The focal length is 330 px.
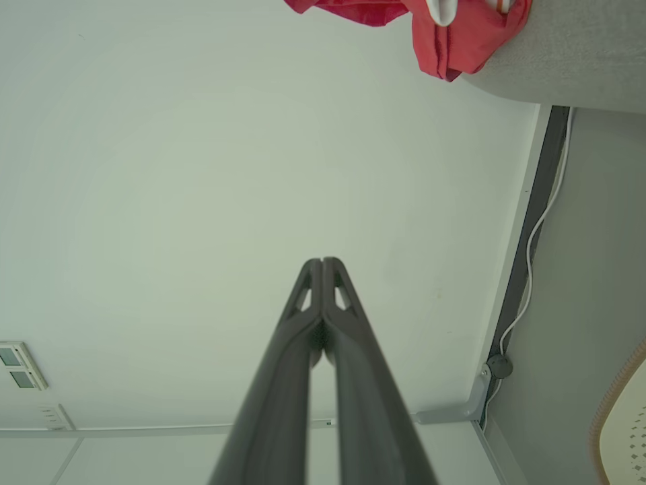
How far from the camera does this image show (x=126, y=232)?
624 millimetres

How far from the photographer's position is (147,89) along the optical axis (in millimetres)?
518

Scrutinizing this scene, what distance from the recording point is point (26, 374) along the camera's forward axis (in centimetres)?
75.9

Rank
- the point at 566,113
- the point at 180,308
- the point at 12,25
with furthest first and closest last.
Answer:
the point at 180,308 → the point at 566,113 → the point at 12,25

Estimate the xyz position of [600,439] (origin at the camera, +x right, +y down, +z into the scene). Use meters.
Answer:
(0.344, 0.244, 0.405)

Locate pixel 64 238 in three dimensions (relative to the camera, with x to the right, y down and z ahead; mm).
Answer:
(-501, -8, 618)

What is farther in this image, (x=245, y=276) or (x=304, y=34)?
(x=245, y=276)

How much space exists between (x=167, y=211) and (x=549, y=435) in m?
0.891

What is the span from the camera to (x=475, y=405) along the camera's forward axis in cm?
86.4

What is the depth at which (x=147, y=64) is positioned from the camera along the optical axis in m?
0.502

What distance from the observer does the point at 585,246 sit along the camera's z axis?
22.76 inches

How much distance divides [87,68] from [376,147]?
0.488m

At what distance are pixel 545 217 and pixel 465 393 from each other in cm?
51.5

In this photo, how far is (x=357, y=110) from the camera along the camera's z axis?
56.7cm

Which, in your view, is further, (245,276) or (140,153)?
(245,276)

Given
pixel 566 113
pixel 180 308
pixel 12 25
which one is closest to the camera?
pixel 12 25

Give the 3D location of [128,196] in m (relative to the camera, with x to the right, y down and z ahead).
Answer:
(-0.357, -0.085, 0.593)

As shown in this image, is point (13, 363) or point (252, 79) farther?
point (13, 363)

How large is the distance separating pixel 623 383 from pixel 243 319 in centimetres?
63.3

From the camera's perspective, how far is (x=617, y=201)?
1.682 ft

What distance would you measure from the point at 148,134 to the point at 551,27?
1.834ft

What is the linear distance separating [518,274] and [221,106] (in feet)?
2.261

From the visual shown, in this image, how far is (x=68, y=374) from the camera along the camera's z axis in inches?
30.17
